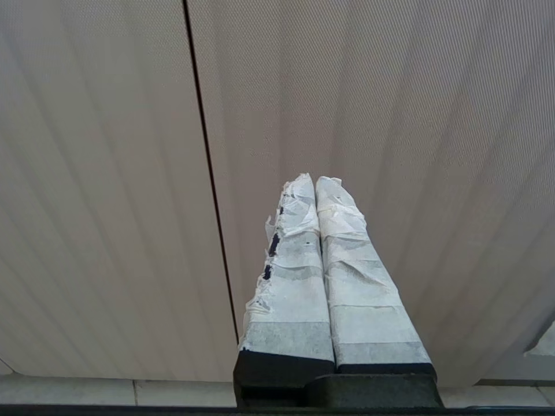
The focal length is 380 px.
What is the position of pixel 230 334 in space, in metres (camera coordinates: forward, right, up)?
(0.520, -0.064, -0.175)

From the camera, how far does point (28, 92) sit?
267mm

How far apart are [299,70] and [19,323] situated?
495 millimetres

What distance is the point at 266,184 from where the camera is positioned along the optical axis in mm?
328

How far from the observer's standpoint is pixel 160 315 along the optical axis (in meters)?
0.481

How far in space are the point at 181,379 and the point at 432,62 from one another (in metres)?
0.611

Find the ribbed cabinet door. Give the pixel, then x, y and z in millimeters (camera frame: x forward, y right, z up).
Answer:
[403, 115], at (282, 94, 69)

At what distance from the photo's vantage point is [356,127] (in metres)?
0.289

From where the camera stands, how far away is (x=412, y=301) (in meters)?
0.462

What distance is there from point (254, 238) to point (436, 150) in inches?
7.27

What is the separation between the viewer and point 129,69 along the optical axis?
0.255 metres

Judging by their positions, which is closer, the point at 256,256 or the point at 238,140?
the point at 238,140

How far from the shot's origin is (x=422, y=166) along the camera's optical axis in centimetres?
31.5

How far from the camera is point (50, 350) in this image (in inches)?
22.03

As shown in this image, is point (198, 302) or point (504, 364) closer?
point (198, 302)

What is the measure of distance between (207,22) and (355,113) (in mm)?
119

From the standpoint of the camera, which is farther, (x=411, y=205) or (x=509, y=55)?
(x=411, y=205)

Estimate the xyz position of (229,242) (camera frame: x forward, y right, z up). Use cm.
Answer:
(38.1, -4.8, -3.5)
